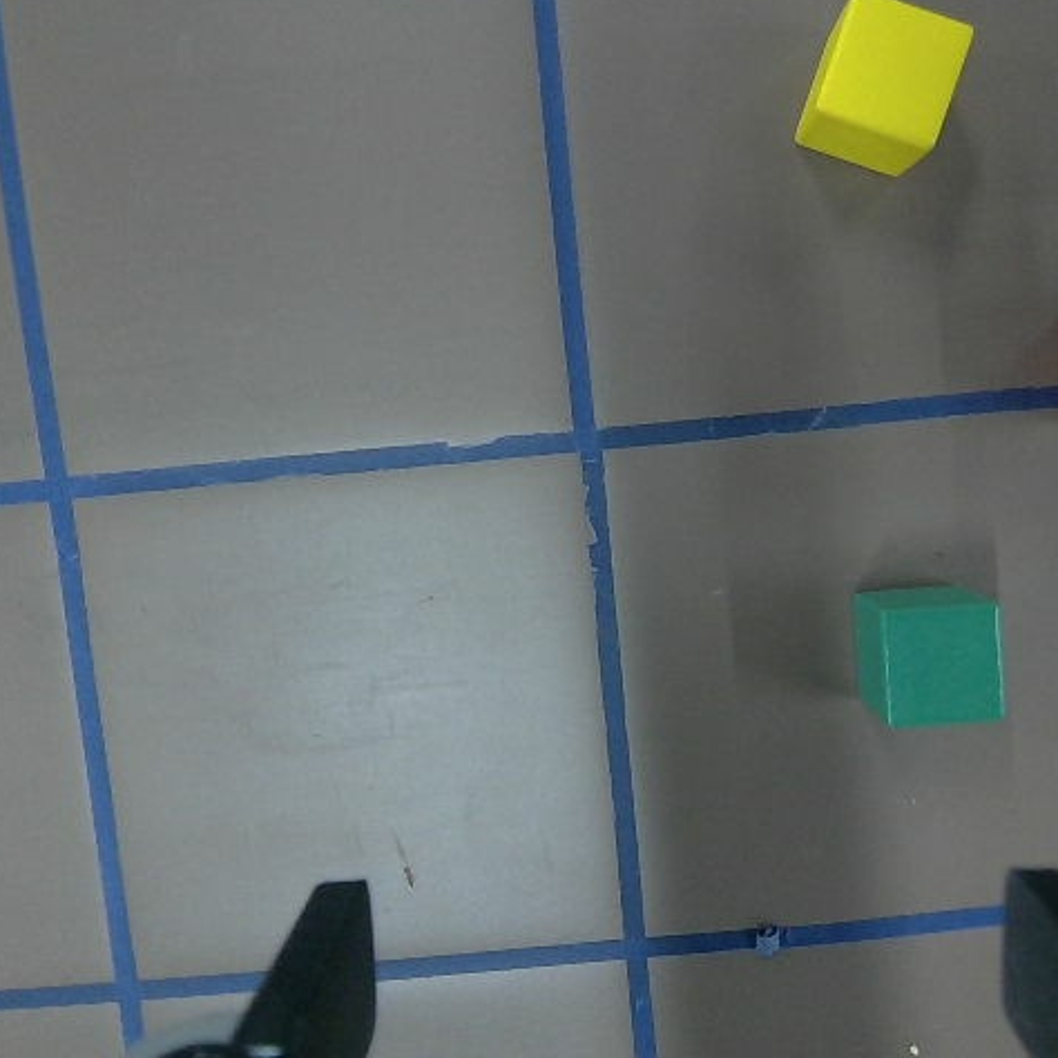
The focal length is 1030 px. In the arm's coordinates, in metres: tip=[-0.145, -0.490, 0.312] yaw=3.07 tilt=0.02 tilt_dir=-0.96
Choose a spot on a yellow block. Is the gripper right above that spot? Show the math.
Yellow block: pixel (893, 54)
Spot straight below the gripper: (638, 592)
Offset right in the image: about 0.099 m
Offset up in the image: about 0.219 m
Image right, in the arm's axes = (cos(yaw), sin(yaw)) = (cos(3.07), sin(3.07)) = (-0.997, 0.072)
Image up, in the arm's axes = (-sin(yaw), cos(yaw)) = (-0.072, -0.997)
Move = offset right * image right + offset up * image up = 0.099 * (-0.997, 0.072) + 0.219 * (-0.072, -0.997) = (-0.114, -0.211) m
New position = tip + move = (-0.145, -0.490) + (-0.114, -0.211) = (-0.259, -0.701) m
Distance to move = sqrt((-0.114)^2 + (-0.211)^2) = 0.240 m
Lined up (within 0.02 m)? 0.240 >= 0.02, so no
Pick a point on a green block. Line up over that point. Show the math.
Green block: pixel (929, 639)
Spot straight below the gripper: (638, 592)
Offset right in the image: about 0.118 m
Offset up in the image: about -0.013 m
Image right, in the arm's axes = (cos(yaw), sin(yaw)) = (cos(3.07), sin(3.07)) = (-0.997, 0.072)
Image up, in the arm's axes = (-sin(yaw), cos(yaw)) = (-0.072, -0.997)
Move = offset right * image right + offset up * image up = 0.118 * (-0.997, 0.072) + (-0.013) * (-0.072, -0.997) = (-0.117, 0.021) m
New position = tip + move = (-0.145, -0.490) + (-0.117, 0.021) = (-0.262, -0.469) m
Distance to move = sqrt((-0.117)^2 + 0.021^2) = 0.119 m
Already lined up (within 0.02 m)? 0.119 >= 0.02, so no
